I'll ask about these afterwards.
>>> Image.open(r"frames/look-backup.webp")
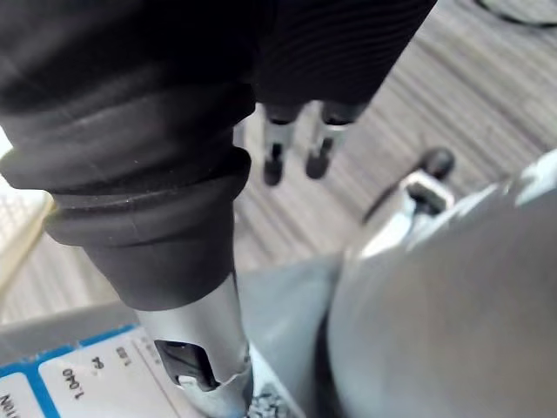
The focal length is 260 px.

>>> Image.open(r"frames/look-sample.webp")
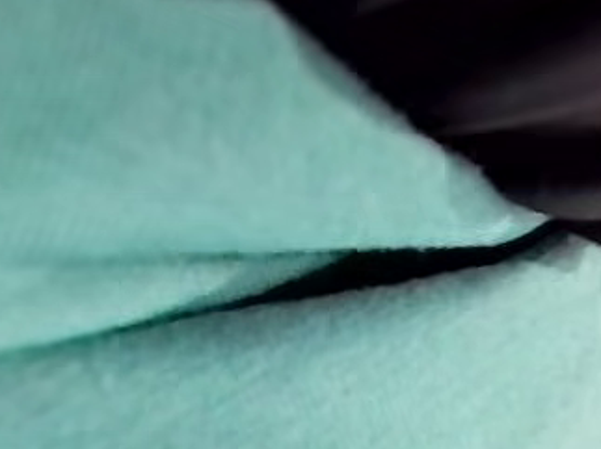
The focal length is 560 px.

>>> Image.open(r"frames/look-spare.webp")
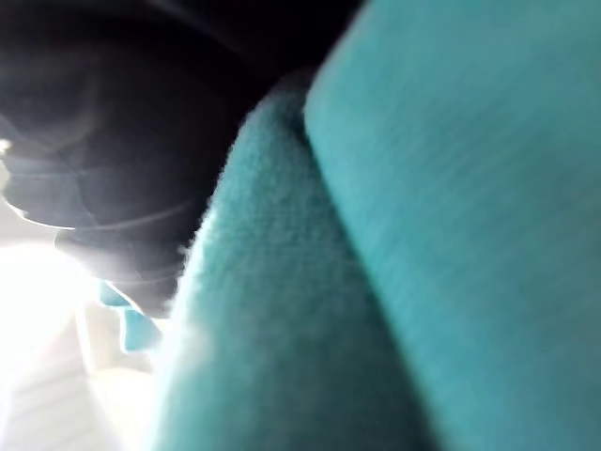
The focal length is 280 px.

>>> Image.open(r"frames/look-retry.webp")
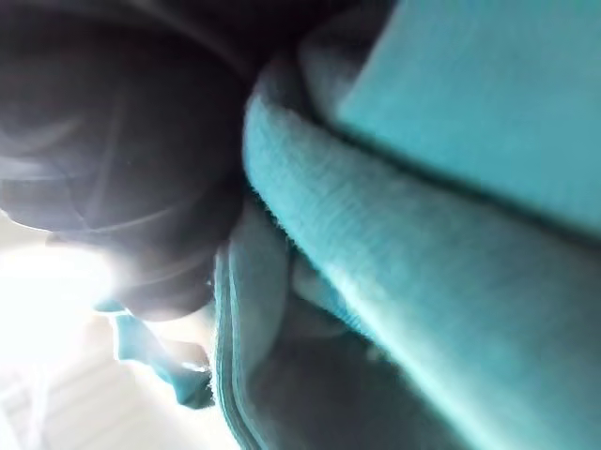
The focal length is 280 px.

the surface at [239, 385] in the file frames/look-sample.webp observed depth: 6.0 cm.
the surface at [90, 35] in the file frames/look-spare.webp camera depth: 4.9 cm.
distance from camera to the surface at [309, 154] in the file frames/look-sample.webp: 6.2 cm.
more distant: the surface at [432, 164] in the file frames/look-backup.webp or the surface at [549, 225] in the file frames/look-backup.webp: The surface at [432, 164] in the file frames/look-backup.webp.
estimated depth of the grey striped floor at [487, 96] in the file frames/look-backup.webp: 48.7 cm.
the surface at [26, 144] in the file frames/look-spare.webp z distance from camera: 6.1 cm.
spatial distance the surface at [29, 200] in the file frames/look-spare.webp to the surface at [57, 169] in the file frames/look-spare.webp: 1.7 cm.
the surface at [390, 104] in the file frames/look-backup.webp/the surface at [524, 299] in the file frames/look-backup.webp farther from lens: The surface at [390, 104] in the file frames/look-backup.webp.
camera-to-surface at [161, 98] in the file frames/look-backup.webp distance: 4.3 cm.
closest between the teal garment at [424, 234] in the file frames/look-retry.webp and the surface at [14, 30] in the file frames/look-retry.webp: The teal garment at [424, 234] in the file frames/look-retry.webp.
